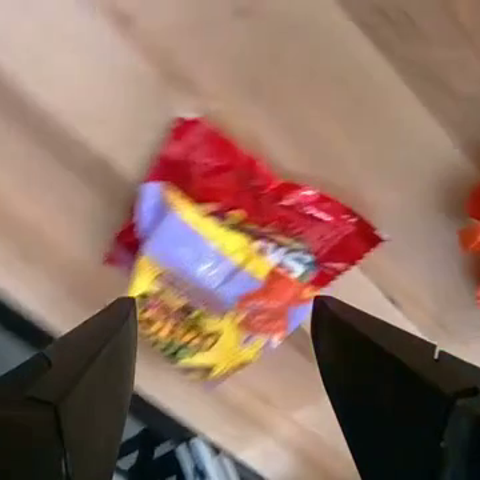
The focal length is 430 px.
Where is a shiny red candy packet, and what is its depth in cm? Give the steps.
Position in the image: (316, 238)
Edge pixels: (163, 146), (355, 263)
Apparent span = √((355 − 163)² + (263 − 146)²) = 225 px
Real span ≈ 7.9 cm
Depth = focal length × real span / apparent span = 430 × 7.9 / 225 = 15.1 cm
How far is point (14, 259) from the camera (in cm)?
19.4
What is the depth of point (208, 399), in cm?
22.8
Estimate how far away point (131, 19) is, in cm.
13.2
